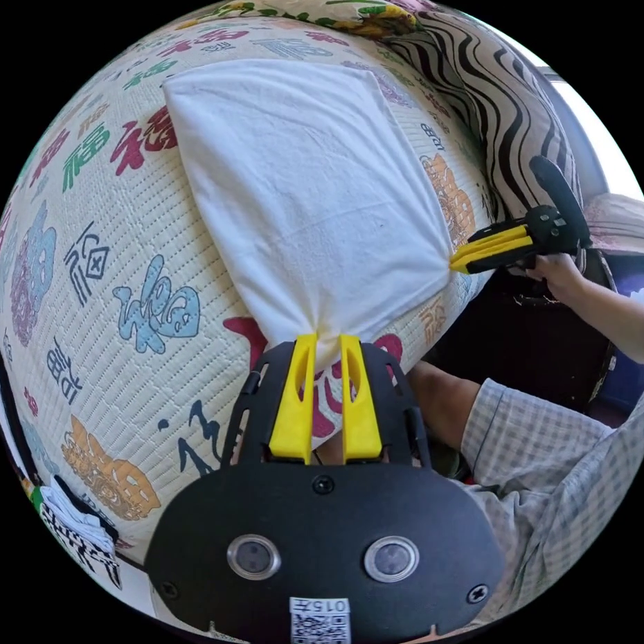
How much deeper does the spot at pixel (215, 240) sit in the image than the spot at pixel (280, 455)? 0.088 metres
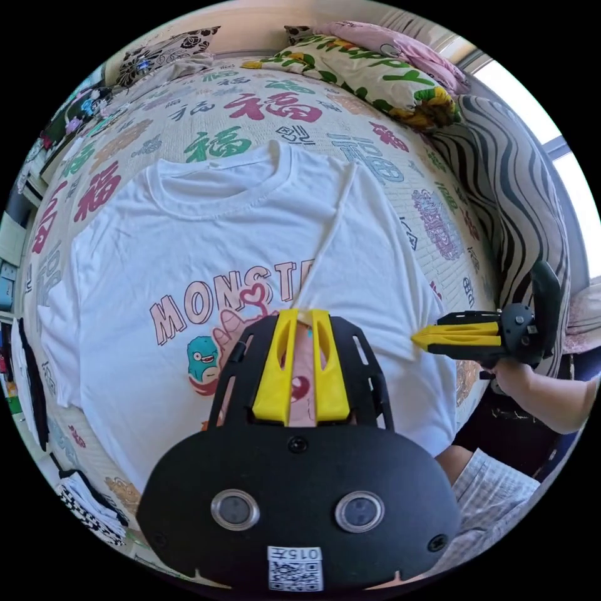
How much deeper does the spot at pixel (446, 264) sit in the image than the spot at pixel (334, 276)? 0.078 metres
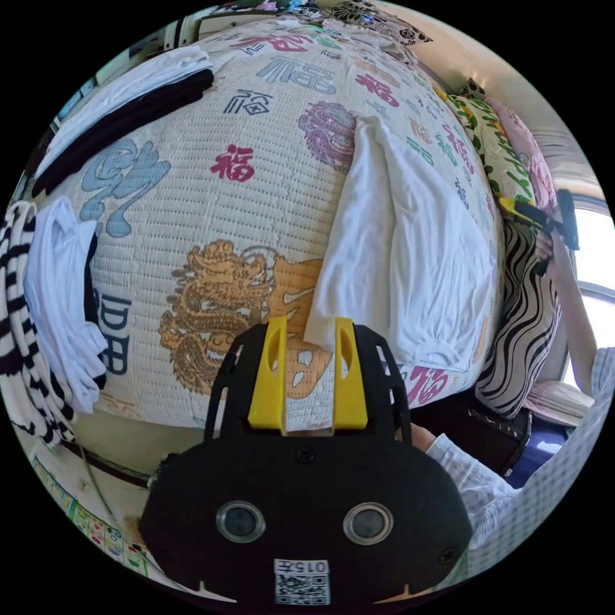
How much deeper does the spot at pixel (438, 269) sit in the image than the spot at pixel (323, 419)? 0.045 metres
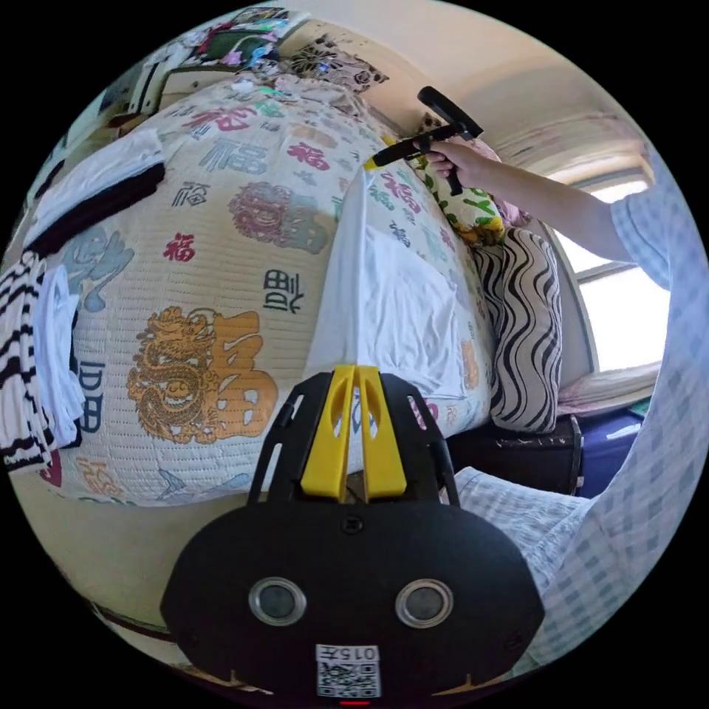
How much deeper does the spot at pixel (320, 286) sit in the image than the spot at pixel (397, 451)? 0.273 metres
